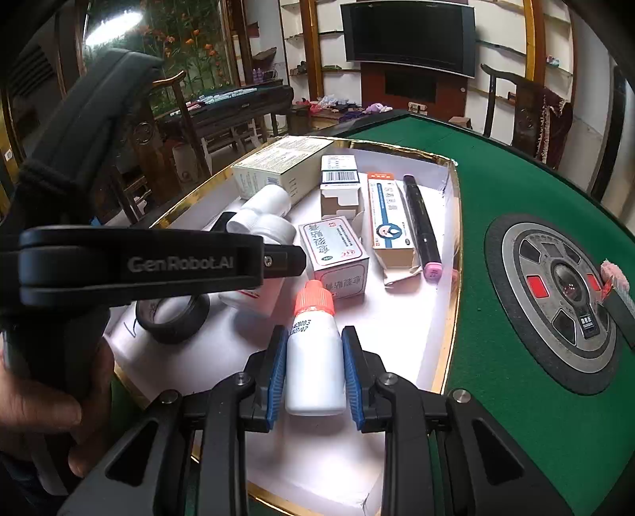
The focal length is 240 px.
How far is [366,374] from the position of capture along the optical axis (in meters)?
0.081

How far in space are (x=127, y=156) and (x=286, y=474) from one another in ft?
5.500

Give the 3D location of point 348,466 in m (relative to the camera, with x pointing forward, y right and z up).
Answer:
(0.092, 0.017, -0.098)

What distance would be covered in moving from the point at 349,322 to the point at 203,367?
0.315 feet

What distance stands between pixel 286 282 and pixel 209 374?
0.272 ft

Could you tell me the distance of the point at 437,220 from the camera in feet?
0.679

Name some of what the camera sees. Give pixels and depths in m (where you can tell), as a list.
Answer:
- green felt table (516, 417)
- black tape roll (173, 314)
- black marker (423, 226): 0.183 m
- orange cap (315, 299): 0.122 m

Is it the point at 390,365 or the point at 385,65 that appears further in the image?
the point at 385,65

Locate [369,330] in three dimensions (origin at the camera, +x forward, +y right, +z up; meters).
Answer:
(0.143, 0.034, -0.037)

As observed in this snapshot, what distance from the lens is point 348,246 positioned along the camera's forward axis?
5.62 inches

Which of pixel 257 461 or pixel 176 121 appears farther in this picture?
pixel 176 121

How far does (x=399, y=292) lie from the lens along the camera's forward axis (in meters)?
0.159

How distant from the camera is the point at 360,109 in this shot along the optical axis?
2070mm

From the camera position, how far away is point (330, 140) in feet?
0.848

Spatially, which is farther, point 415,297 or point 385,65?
point 385,65

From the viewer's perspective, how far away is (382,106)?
191.3cm

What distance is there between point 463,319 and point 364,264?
81 millimetres

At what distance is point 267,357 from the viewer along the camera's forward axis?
92mm
